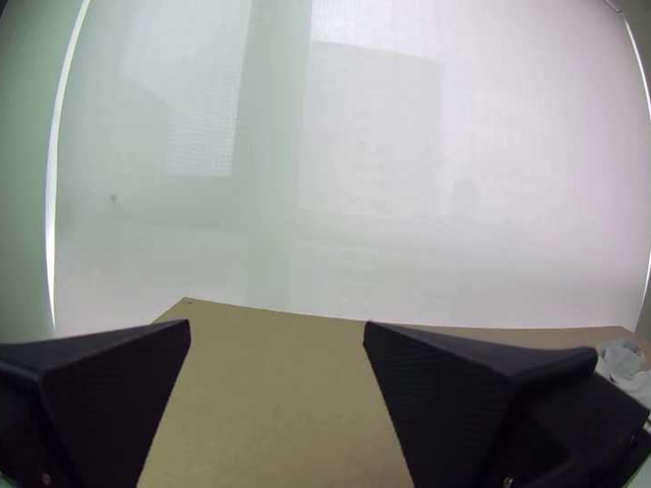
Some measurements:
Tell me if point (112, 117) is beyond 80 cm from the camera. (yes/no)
no
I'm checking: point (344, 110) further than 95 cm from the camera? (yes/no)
no
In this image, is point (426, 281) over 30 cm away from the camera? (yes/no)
yes
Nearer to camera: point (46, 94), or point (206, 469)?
point (206, 469)
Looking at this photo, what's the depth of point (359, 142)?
55.5 cm
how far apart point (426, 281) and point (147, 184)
58.4 cm
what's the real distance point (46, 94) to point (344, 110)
76.1 cm
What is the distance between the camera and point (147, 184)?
54.2 cm
